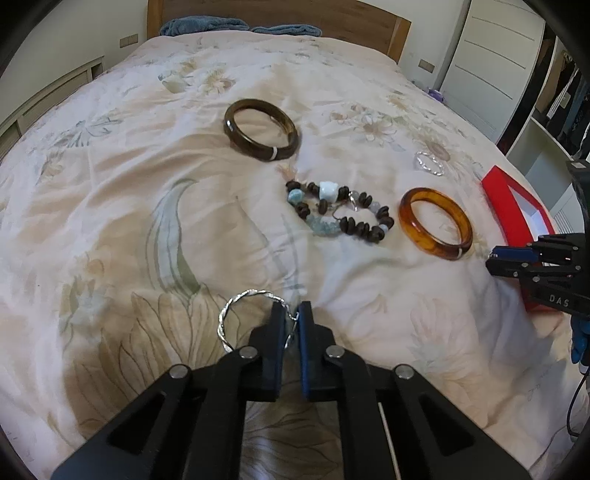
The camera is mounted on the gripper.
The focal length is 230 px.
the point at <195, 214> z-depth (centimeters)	12
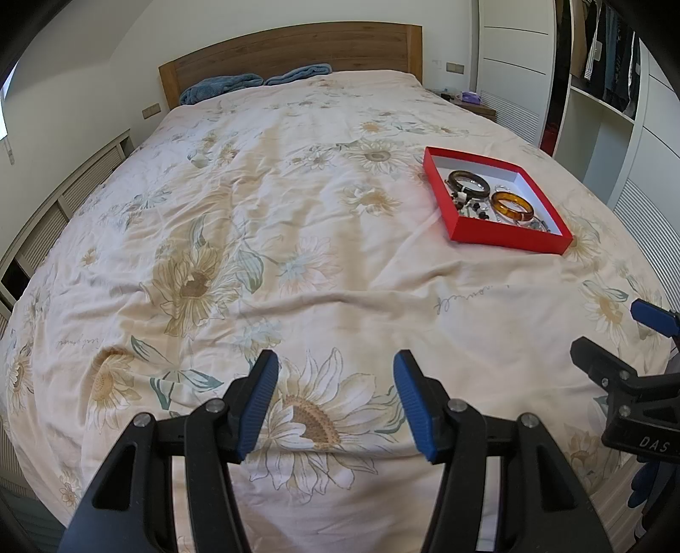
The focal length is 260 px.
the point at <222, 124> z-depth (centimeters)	78
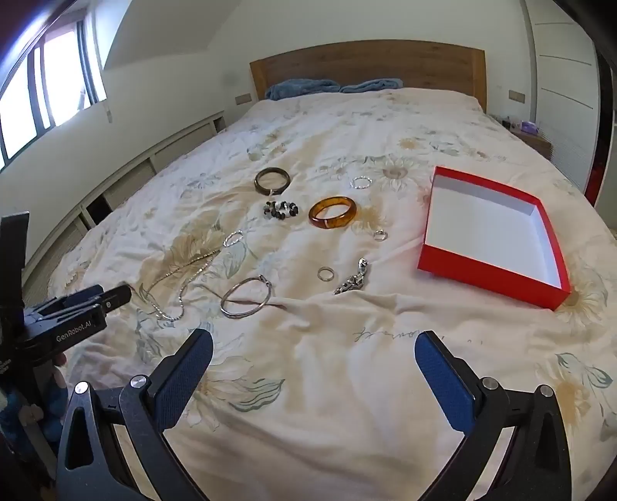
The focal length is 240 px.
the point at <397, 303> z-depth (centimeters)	23
